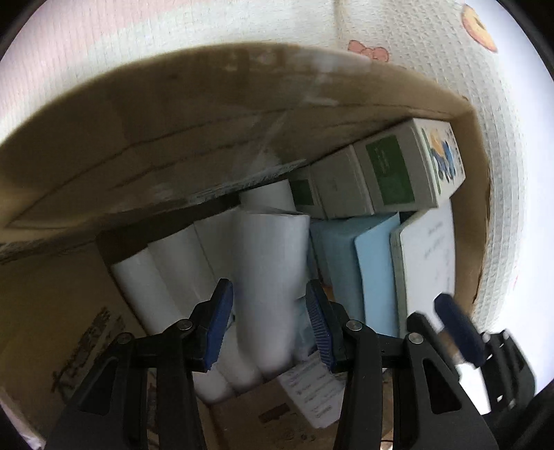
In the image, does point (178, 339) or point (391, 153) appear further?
point (391, 153)

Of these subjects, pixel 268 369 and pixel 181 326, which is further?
pixel 268 369

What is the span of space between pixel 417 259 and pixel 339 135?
0.330ft

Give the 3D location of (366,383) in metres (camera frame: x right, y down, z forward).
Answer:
(0.028, 0.047, 0.048)

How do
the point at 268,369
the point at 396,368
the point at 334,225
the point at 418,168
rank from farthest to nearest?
the point at 268,369
the point at 334,225
the point at 418,168
the point at 396,368

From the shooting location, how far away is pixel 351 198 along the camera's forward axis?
0.449ft

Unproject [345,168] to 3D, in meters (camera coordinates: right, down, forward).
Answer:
(0.047, -0.041, 0.130)

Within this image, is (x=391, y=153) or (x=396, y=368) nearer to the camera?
(x=396, y=368)

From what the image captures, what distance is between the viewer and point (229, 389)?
0.188 meters

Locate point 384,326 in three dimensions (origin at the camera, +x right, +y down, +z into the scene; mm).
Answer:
(85, 75, 136)

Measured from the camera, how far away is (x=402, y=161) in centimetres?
9.5

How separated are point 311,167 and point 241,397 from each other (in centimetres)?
24.5

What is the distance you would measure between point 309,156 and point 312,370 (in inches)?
8.39

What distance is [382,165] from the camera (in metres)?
0.107

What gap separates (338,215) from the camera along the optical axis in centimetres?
15.3

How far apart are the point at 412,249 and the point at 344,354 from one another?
3.70 inches

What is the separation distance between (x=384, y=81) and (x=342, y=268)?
11.6 cm

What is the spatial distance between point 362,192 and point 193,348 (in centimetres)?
12.5

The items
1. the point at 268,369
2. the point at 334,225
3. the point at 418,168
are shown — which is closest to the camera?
the point at 418,168

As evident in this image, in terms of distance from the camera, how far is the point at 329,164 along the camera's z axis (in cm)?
14.2

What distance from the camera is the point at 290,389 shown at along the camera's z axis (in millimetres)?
180

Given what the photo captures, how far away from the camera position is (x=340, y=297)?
14.9 centimetres

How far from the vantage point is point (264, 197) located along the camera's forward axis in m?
0.161
